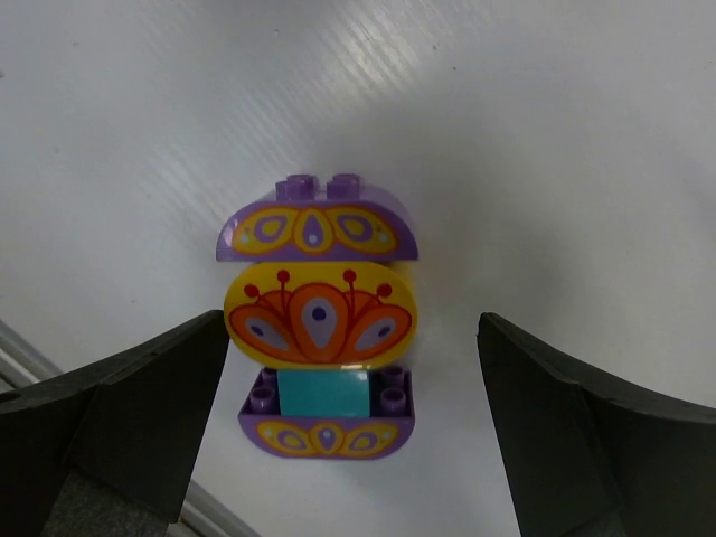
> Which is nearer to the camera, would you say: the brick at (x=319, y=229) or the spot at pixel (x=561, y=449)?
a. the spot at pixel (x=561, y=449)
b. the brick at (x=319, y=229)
a
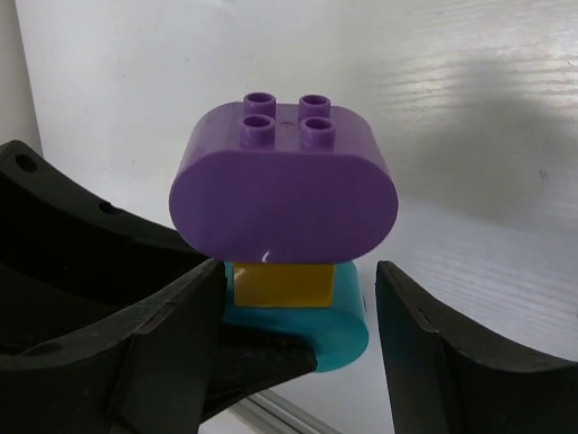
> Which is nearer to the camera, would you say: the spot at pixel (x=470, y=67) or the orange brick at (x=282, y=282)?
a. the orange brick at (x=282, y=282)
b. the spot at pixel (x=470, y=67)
a
